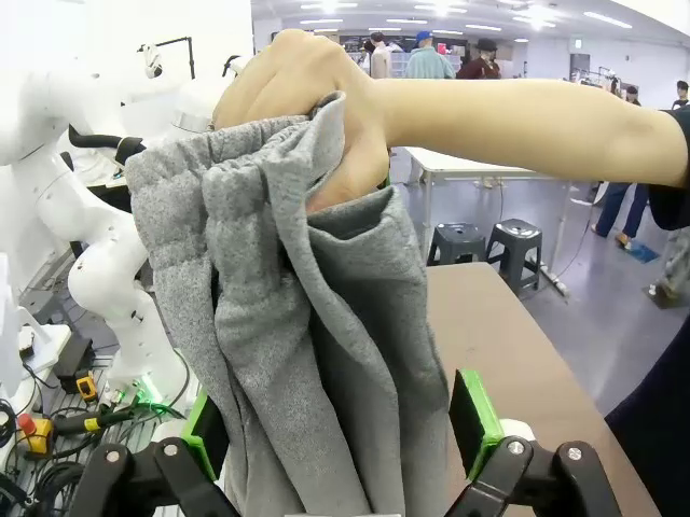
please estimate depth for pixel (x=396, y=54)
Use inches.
Roughly 191.5 in from the viewpoint.
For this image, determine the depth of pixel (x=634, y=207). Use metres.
Depth: 2.578 m.
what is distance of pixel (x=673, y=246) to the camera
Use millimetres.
Estimated at 1987 mm.
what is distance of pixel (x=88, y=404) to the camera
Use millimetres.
I'd estimate 742 mm.
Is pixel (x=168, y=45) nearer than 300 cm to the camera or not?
yep
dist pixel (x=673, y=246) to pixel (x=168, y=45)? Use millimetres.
My estimate is 3584 mm.
